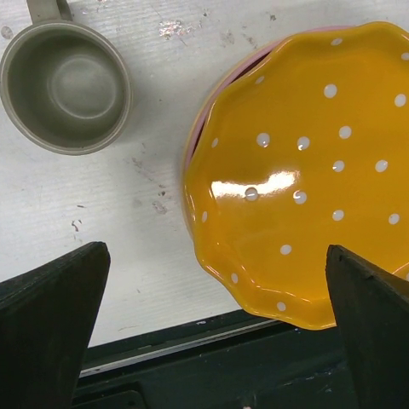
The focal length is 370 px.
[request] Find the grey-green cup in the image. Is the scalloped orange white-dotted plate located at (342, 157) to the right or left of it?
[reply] right
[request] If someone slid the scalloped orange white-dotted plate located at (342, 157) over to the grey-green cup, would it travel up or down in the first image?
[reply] up
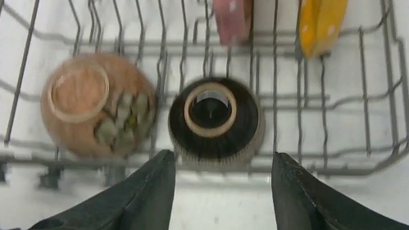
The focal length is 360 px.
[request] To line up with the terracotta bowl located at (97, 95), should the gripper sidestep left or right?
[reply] left
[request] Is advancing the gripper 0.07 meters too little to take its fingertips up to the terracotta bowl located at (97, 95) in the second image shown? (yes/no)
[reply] yes
